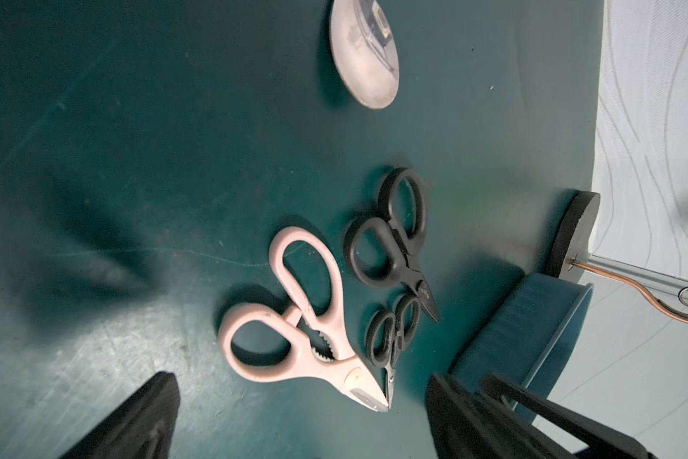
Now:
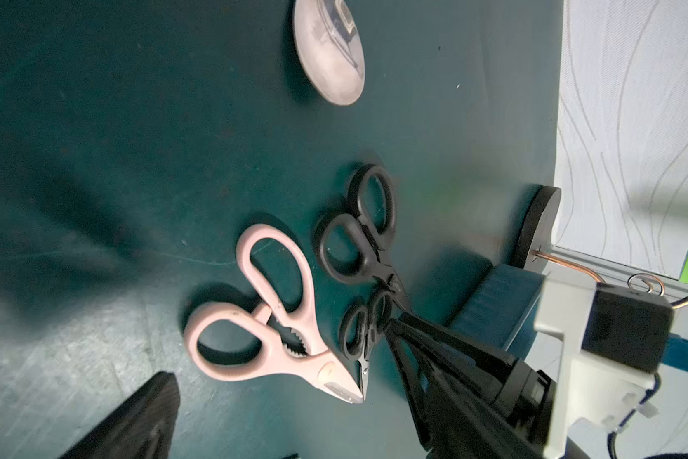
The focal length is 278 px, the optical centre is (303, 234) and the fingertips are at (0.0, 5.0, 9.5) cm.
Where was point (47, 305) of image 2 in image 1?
[96, 301]
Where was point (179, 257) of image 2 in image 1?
[216, 258]
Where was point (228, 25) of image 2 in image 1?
[267, 32]
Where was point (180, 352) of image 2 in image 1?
[214, 351]
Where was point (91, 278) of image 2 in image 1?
[138, 276]
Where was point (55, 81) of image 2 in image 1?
[113, 89]
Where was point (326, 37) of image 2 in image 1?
[361, 42]
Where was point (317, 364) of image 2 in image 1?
[344, 369]
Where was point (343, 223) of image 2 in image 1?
[374, 226]
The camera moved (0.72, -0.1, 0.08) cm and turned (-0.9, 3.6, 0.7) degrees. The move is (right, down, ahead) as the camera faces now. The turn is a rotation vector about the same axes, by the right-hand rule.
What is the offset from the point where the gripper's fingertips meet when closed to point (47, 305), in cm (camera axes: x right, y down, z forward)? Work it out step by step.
Match in image 1: (96, 301)
Lens distortion: small
Corrected for the turn = (96, 301) rotated by (0.9, -3.6, -0.7) degrees = (69, 302)
Parallax in x = 69 - 47 = 22 px
Pixels from centre = 69 - 303 = -234 px
Depth = (focal length * move right - pixels from centre * move ahead) / parallax = (278 * 0.72 - (-234) * 0.08) / 22 = (200.16 - (-18.72)) / 22 = 218.88 / 22 = 9.9 cm
Right of the camera = (x - centre x) * depth / focal length = (47 - 303) * 9.9 / 278 = -9.1 cm
Down from the camera = (y - centre y) * depth / focal length = (305 - 234) * 9.9 / 278 = 2.5 cm
Offset = (right, down, depth) - fingertips = (-9.1, 2.5, 9.9) - (0.0, 5.0, 9.5) = (-9.1, -2.5, 0.4) cm
Would the fingertips close on that exact spot? no
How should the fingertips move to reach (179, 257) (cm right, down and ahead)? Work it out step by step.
Match in image 1: (216, 258)
Lens distortion: small
Corrected for the turn = (216, 258) rotated by (0.9, -3.6, -0.7) degrees = (197, 255)
Parallax in x = 197 - 179 = 18 px
Pixels from centre = 197 - 303 = -106 px
Depth = (focal length * move right - pixels from centre * move ahead) / parallax = (278 * 0.72 - (-106) * 0.08) / 18 = (200.16 - (-8.48)) / 18 = 208.64 / 18 = 11.6 cm
Right of the camera = (x - centre x) * depth / focal length = (179 - 303) * 11.6 / 278 = -5.2 cm
Down from the camera = (y - centre y) * depth / focal length = (257 - 234) * 11.6 / 278 = 1.0 cm
Offset = (right, down, depth) - fingertips = (-5.2, 1.0, 11.6) - (0.0, 5.0, 9.5) = (-5.2, -4.0, 2.1) cm
Would the fingertips close on that exact spot? no
